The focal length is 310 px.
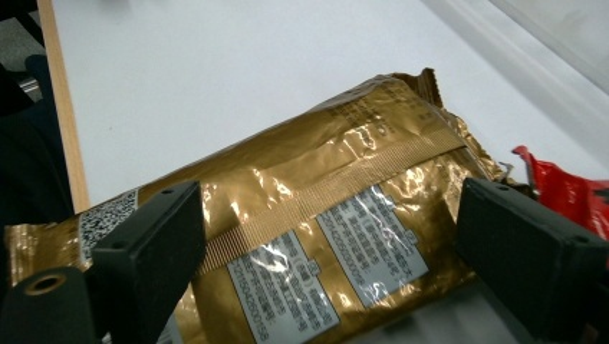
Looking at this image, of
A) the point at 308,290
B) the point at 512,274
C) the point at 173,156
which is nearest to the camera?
the point at 512,274

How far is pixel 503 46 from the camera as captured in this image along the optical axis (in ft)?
0.526

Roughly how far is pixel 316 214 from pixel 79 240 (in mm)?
73

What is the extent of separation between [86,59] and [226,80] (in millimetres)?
87

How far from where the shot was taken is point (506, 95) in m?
0.147

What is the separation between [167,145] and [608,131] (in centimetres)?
19.7

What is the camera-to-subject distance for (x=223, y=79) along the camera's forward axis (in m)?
0.164

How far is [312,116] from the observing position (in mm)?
121

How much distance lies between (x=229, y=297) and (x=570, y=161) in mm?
145

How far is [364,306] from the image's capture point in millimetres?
90

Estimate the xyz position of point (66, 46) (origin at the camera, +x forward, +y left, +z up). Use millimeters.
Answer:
(185, 141, 75)

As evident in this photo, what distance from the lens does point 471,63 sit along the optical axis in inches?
6.17

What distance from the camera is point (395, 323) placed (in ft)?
0.350

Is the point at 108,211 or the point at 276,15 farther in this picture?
the point at 276,15

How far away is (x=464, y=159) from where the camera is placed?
0.346 ft

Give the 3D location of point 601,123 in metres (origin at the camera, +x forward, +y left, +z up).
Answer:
(0.136, -0.131, 0.021)

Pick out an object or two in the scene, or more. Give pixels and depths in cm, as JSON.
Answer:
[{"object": "packet", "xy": [316, 237], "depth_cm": 9.5}]

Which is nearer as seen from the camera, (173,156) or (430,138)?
(430,138)
